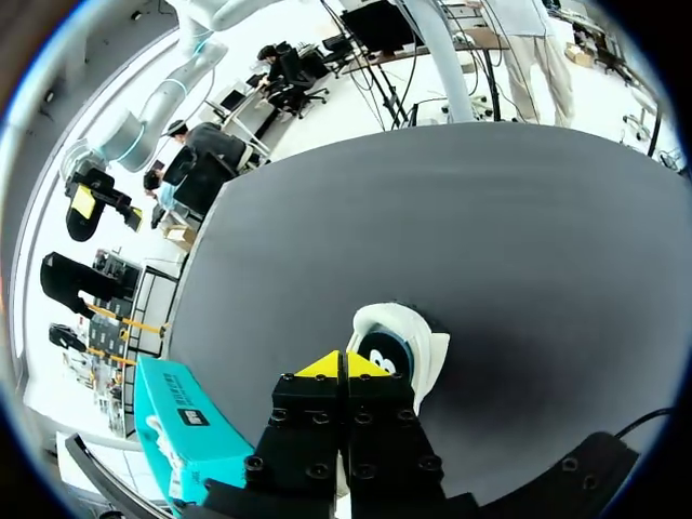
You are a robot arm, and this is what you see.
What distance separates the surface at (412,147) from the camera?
37 centimeters.
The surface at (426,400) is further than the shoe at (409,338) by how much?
5 centimeters.
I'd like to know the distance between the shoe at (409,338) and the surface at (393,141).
39 centimeters.
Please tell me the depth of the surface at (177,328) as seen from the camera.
61 centimeters.
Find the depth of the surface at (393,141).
40 centimeters.
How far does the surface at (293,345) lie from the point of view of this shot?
34 centimeters.
